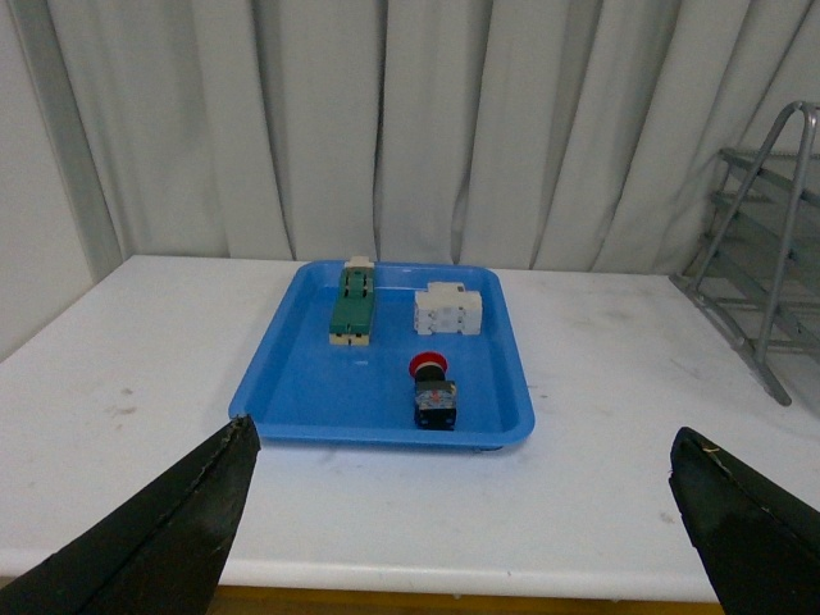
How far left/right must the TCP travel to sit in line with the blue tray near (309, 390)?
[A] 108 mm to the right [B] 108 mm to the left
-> B
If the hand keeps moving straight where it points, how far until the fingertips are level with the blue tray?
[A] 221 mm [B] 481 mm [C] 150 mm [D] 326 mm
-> D
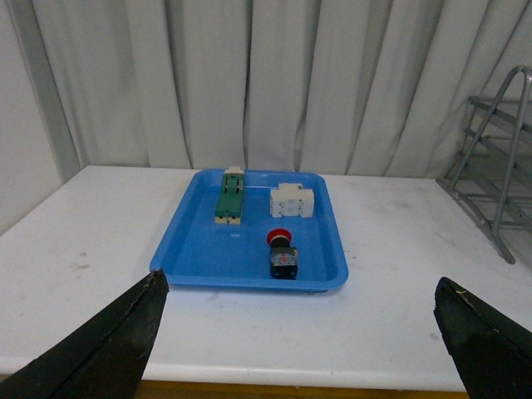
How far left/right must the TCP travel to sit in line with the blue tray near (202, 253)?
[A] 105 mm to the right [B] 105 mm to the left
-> B
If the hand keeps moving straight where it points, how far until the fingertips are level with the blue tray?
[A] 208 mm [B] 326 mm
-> B
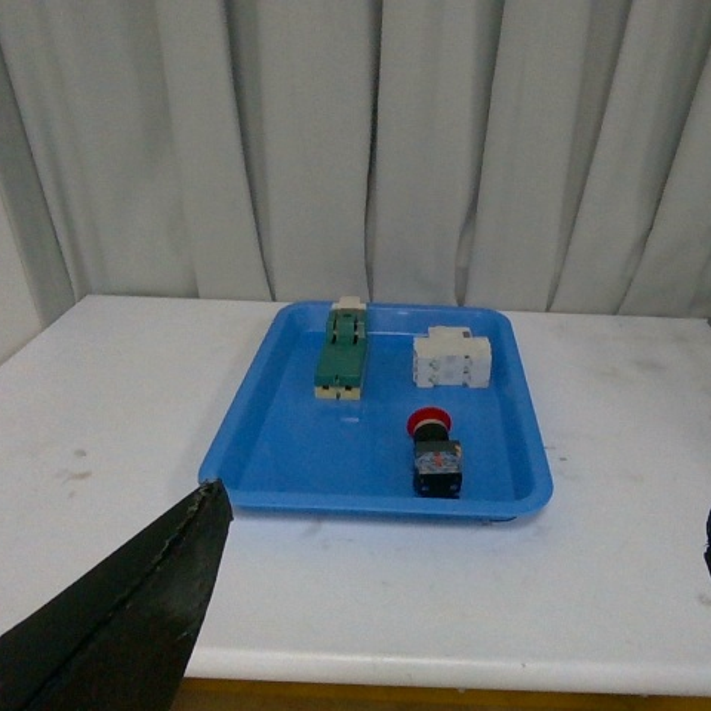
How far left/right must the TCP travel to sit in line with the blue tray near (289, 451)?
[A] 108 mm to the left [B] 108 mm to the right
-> A
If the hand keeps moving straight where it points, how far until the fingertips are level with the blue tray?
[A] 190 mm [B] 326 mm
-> B
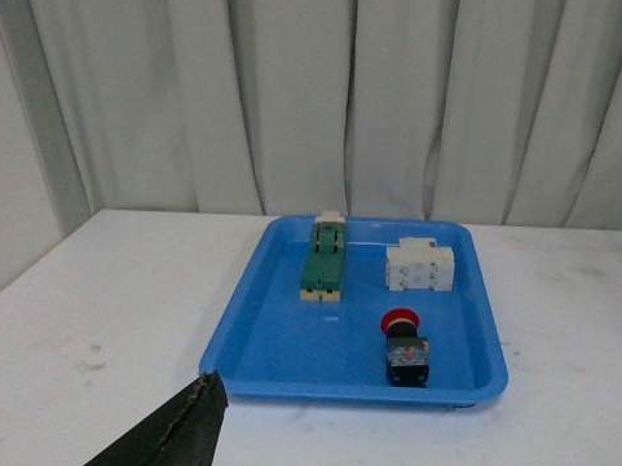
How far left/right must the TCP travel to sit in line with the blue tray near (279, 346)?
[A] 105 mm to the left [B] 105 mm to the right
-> A
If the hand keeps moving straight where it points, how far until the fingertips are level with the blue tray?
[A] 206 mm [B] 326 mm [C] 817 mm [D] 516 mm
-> B
